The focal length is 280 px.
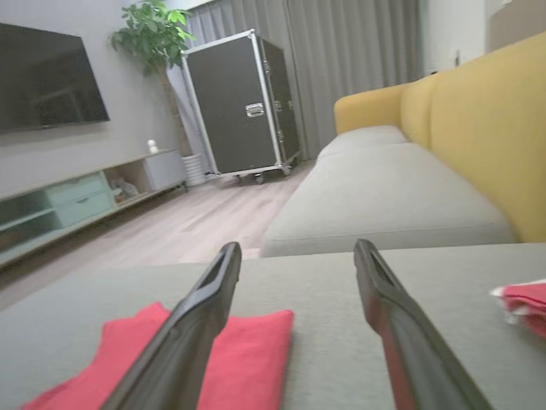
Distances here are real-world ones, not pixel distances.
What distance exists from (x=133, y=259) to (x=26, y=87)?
1558mm

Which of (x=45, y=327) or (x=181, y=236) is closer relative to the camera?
(x=45, y=327)

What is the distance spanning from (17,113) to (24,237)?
0.852 meters

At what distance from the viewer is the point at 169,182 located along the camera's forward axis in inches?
117.67

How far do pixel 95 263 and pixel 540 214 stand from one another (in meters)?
2.039

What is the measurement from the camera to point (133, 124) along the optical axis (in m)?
3.102

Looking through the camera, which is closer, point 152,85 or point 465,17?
point 465,17

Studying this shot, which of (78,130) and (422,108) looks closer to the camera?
(422,108)

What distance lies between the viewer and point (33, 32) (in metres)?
2.204

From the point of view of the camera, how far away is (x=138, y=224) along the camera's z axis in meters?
2.363

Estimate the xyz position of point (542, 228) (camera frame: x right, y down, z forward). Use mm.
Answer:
(501, 42, 472)

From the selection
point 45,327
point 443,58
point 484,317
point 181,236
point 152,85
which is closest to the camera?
point 484,317

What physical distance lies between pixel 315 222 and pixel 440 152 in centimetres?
87.8

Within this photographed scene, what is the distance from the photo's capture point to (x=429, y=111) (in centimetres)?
142.5

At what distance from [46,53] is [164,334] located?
3027mm

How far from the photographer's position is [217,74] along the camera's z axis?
2640mm

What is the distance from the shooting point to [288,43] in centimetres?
343.3

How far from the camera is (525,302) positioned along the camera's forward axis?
0.199 m

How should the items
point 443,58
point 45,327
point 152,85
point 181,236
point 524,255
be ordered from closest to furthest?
1. point 524,255
2. point 45,327
3. point 181,236
4. point 443,58
5. point 152,85

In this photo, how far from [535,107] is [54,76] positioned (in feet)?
9.733

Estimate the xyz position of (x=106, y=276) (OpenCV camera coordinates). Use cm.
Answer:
(-32.3, 13.9, 55.4)

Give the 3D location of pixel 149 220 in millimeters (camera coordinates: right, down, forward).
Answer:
(-1030, 132, 2430)

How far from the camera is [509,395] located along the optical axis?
0.173 meters
